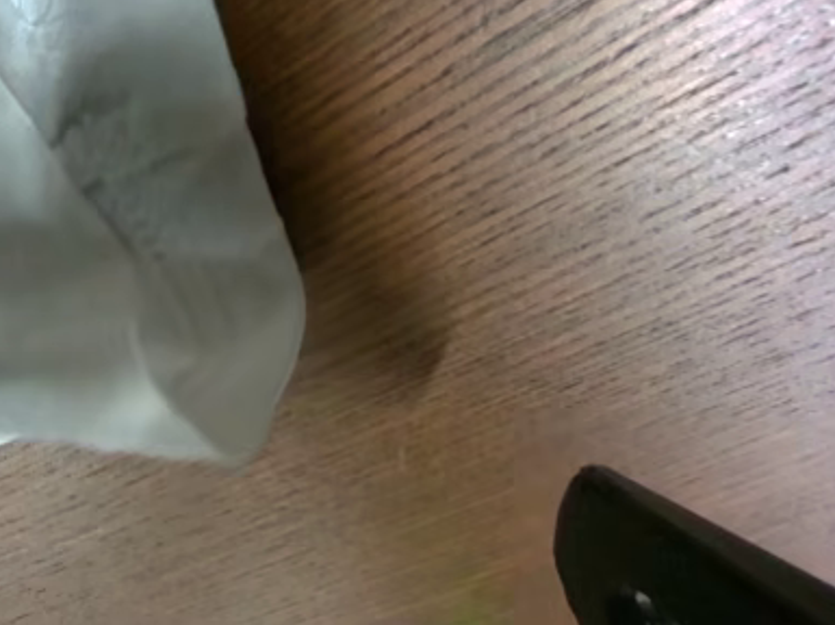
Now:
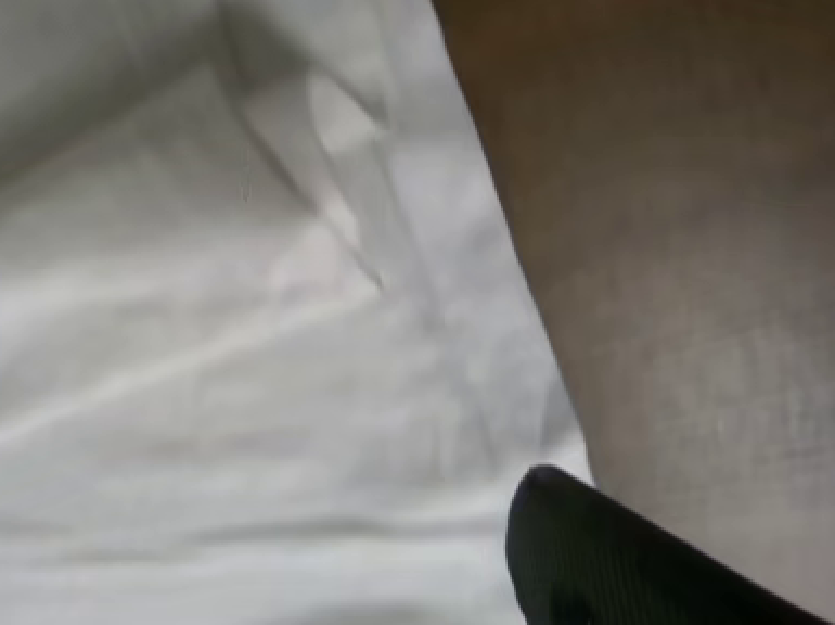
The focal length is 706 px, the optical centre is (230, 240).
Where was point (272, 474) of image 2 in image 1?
out of view
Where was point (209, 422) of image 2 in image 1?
out of view
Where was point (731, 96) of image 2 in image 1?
out of view
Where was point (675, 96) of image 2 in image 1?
out of view
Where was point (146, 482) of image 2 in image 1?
out of view
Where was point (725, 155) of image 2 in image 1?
out of view
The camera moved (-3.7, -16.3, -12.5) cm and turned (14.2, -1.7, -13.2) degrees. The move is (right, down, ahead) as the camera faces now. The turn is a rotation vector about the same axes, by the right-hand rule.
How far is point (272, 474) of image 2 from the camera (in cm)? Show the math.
Same point in image 1: out of view, so can't triangulate
Estimated depth ≈ 17.7 cm
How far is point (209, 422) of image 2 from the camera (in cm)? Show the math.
Same point in image 1: out of view, so can't triangulate
Estimated depth ≈ 17.4 cm
